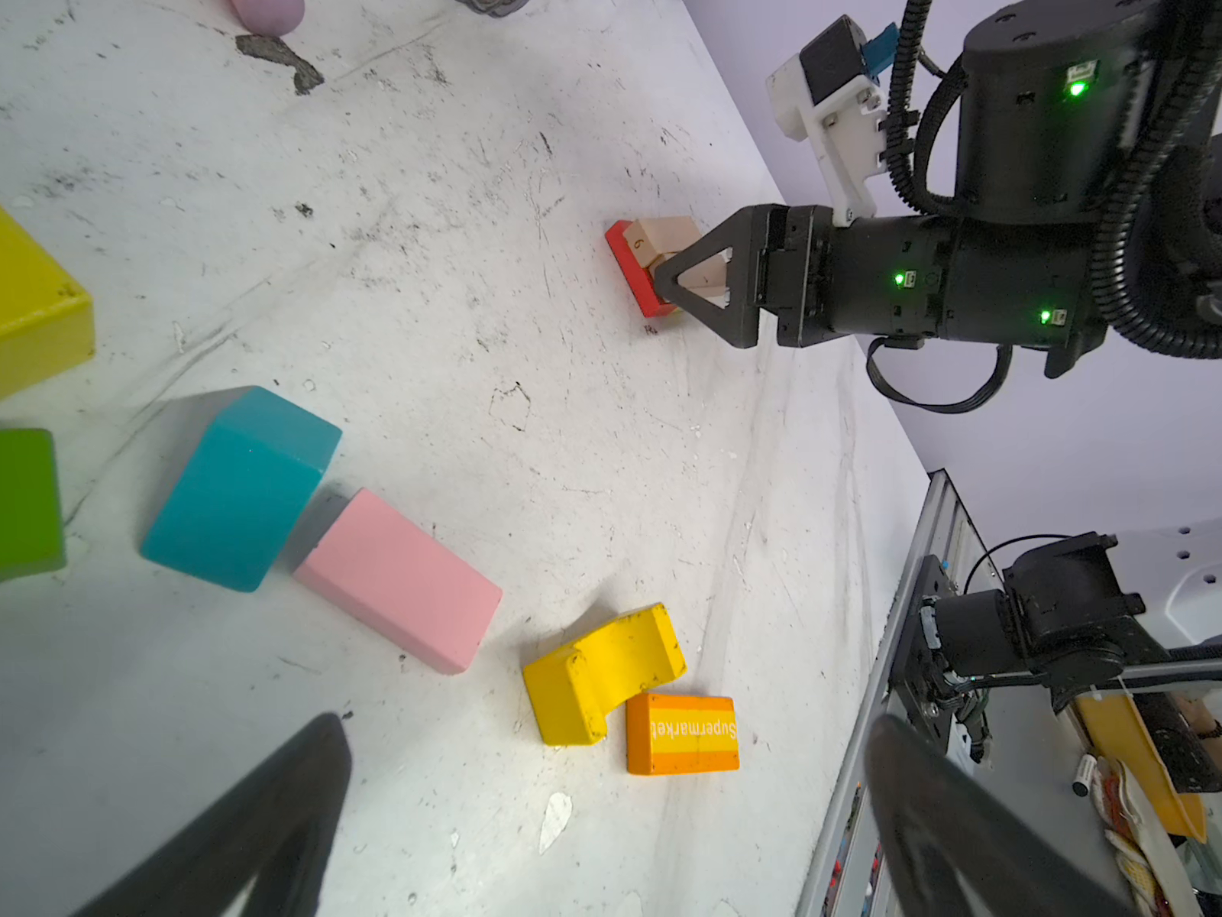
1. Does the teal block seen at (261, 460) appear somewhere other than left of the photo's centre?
No.
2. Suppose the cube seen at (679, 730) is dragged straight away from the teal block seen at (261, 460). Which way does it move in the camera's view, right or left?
Right.
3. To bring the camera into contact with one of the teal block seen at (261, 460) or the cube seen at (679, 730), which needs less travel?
The teal block.
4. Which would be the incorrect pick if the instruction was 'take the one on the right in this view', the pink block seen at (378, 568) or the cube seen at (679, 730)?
The pink block.
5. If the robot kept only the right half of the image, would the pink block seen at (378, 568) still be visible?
No.
